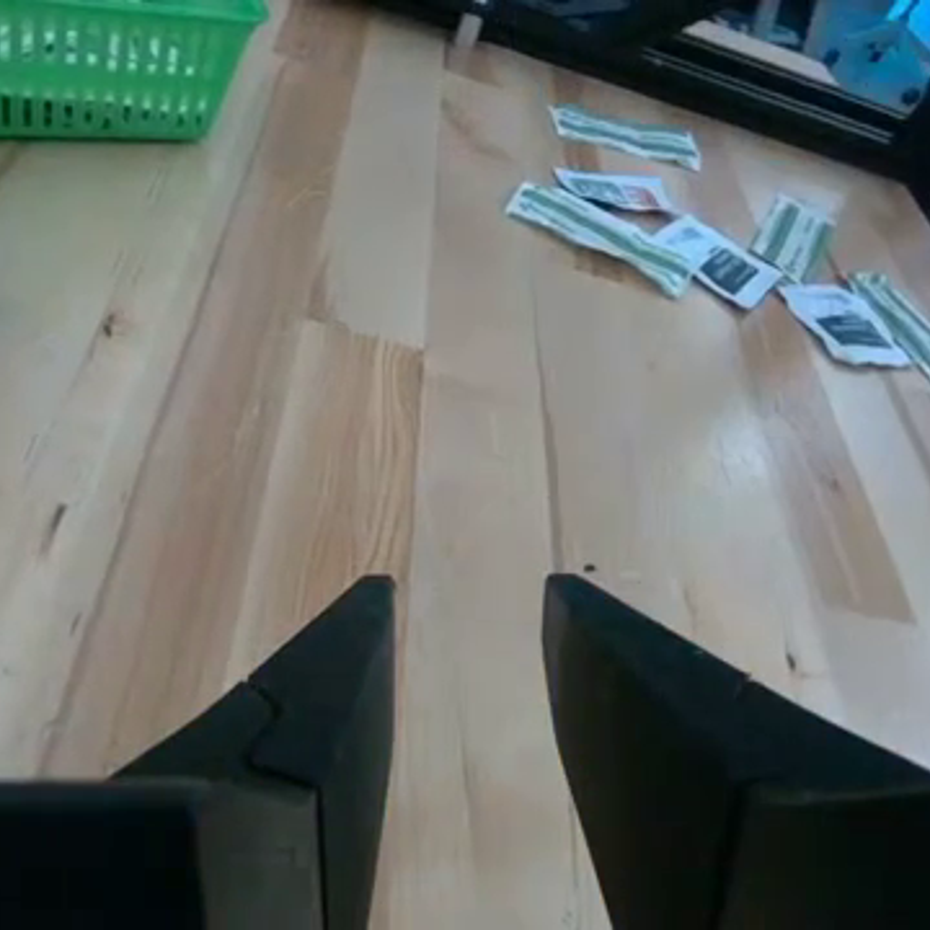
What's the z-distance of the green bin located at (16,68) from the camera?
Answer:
approximately 28.7cm
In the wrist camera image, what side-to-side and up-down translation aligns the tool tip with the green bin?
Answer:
left by 14.3cm; up by 8.9cm
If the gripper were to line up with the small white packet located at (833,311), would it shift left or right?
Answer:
right
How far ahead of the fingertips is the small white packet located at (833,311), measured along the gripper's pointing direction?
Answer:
approximately 31.1cm
